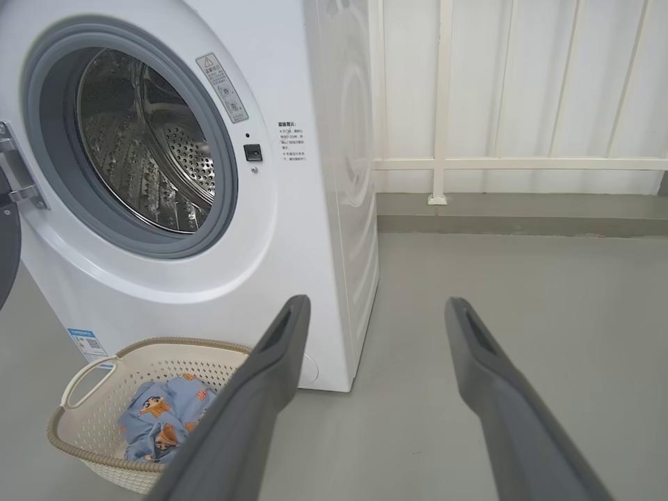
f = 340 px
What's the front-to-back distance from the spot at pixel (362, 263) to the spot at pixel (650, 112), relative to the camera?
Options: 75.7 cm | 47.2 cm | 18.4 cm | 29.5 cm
29.5 cm
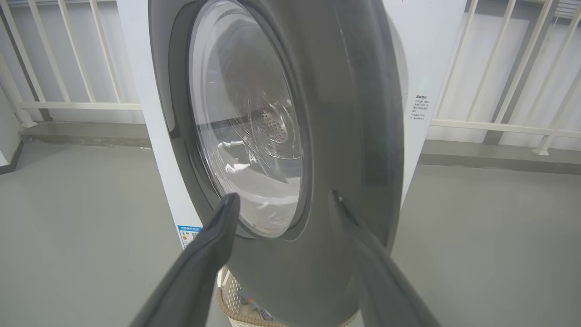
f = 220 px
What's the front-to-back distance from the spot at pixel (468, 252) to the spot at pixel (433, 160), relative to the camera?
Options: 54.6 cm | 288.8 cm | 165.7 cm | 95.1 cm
54.6 cm
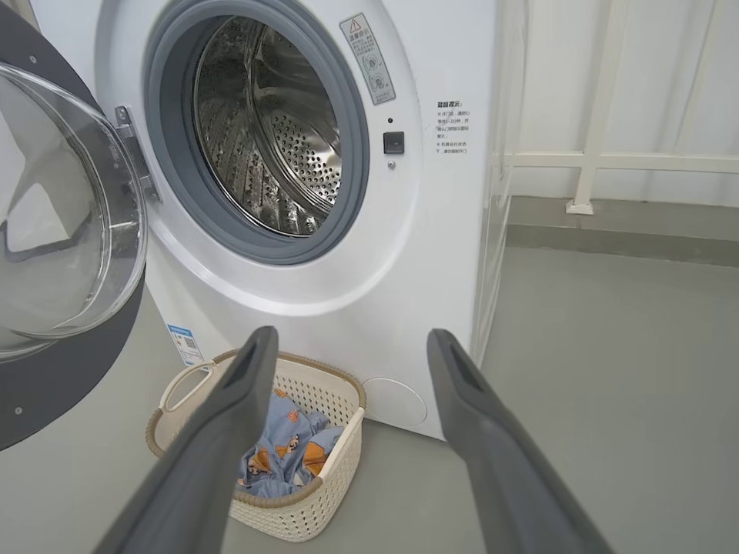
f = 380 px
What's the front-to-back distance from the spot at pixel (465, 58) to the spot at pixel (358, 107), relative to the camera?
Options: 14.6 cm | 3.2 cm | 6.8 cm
6.8 cm
